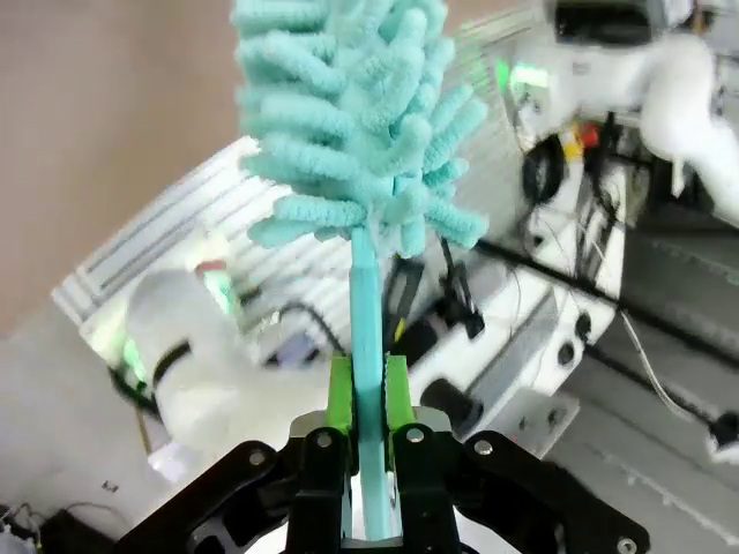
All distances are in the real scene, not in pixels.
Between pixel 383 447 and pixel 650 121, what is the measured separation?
0.68 m

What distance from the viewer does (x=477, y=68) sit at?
2.291ft

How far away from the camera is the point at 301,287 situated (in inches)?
26.13

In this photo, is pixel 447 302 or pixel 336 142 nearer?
pixel 336 142

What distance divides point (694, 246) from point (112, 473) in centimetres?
411.1

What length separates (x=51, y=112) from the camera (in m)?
0.27

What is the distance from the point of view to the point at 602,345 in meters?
2.59

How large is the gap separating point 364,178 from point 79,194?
1.073 feet

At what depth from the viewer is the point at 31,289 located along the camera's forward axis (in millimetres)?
307

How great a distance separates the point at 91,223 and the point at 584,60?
0.79 meters

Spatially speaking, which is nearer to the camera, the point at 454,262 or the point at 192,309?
the point at 192,309

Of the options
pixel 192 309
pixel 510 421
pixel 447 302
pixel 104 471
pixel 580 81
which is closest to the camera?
pixel 192 309

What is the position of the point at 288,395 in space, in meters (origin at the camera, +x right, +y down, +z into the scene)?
(-0.068, 0.093, 0.334)

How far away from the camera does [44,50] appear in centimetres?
23.8

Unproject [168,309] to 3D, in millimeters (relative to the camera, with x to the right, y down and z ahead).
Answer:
(-238, 31, 455)

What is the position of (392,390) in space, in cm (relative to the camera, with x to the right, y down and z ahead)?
(0.7, 3.3, 12.7)

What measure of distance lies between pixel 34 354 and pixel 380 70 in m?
1.54

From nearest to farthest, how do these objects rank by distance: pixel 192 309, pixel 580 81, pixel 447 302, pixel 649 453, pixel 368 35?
pixel 368 35 → pixel 192 309 → pixel 580 81 → pixel 447 302 → pixel 649 453

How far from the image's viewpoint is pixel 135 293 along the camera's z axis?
495mm

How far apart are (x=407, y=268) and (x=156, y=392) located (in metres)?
0.49

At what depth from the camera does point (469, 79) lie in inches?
27.50

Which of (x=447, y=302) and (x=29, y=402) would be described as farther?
(x=29, y=402)

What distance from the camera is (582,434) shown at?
2.28 m
